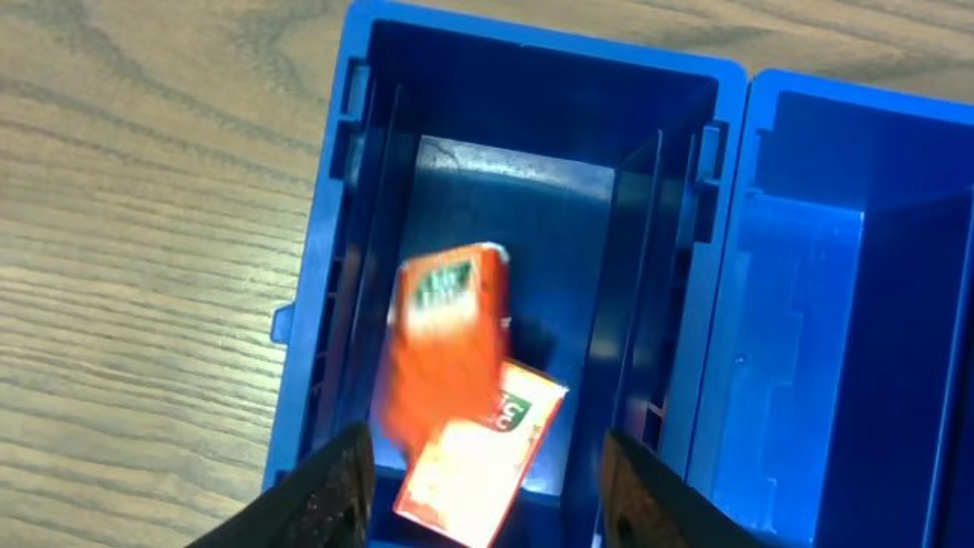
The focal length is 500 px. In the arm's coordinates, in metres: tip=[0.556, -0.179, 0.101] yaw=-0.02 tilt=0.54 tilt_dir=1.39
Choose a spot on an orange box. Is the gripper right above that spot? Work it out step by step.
Orange box: pixel (464, 477)
Where the gripper would land: (470, 398)
Gap right in the image: about -0.001 m
Gap up in the image: about -0.027 m
Image right, in the arm's axes = (cos(yaw), sin(yaw)) = (cos(-0.02), sin(-0.02)) = (1.000, -0.020)
Image up, in the arm's axes = (-sin(yaw), cos(yaw)) = (0.020, 1.000)
Move = gap right * image right + gap up * image up = -0.001 * (1.000, -0.020) + (-0.027) * (0.020, 1.000) = (-0.002, -0.027) m
Target = tip + move = (0.556, -0.179) + (-0.002, -0.027) = (0.554, -0.206) m
Distance to move = sqrt((-0.002)^2 + (-0.027)^2) = 0.027 m
Lined up (within 0.02 m)? 0.027 >= 0.02, so no
